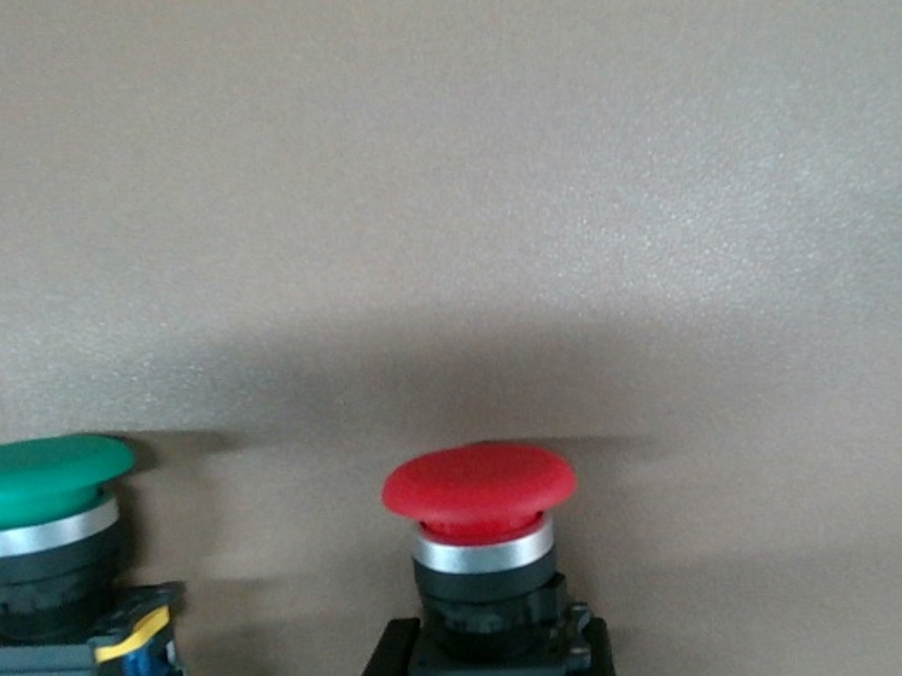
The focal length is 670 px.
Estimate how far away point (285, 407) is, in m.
0.158
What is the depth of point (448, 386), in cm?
15.5
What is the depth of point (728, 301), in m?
0.149
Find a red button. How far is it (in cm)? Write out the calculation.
Position in the image: (476, 495)
Opposite edges: (382, 493), (571, 493)
Span in pixels = 571 - 382 = 189 px
True span ≈ 3.8 cm
Distance = focal length · true span / span in pixels = 670 · 3.8 / 189 = 13.5 cm
